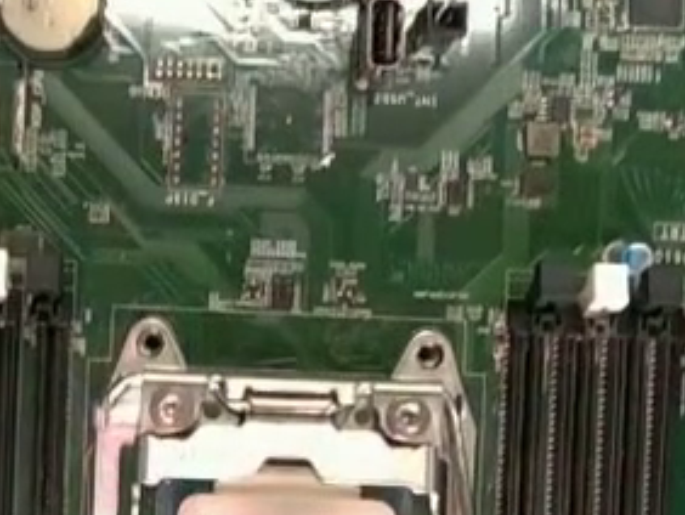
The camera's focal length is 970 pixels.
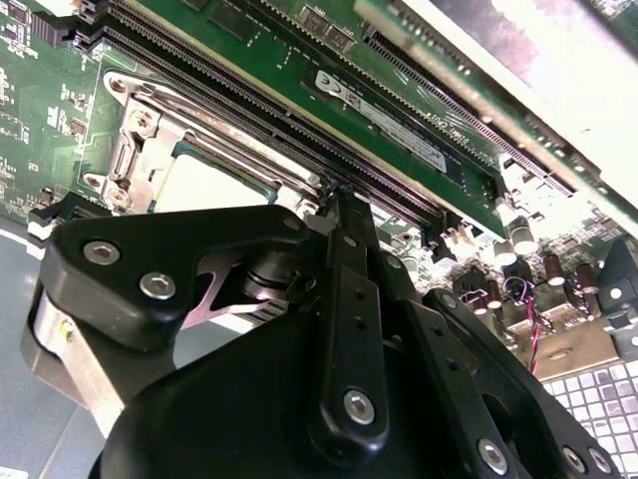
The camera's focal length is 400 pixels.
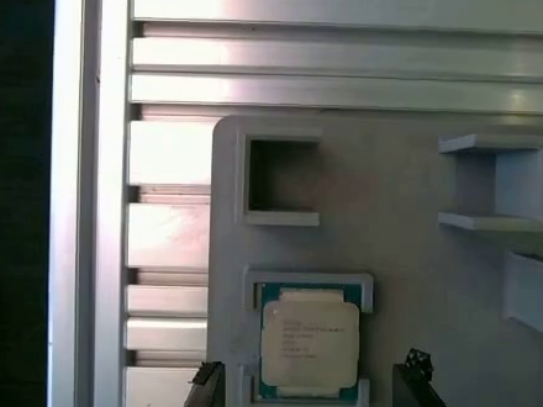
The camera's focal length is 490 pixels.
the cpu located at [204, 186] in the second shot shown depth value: 6.2 inches
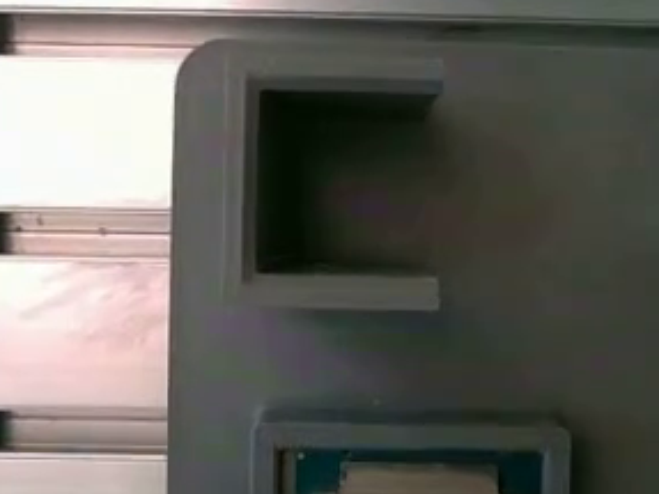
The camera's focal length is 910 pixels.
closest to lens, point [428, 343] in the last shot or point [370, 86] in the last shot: point [370, 86] in the last shot
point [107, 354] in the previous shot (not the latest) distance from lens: 9.5 inches
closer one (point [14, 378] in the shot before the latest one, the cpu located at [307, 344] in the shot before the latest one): the cpu located at [307, 344] in the shot before the latest one
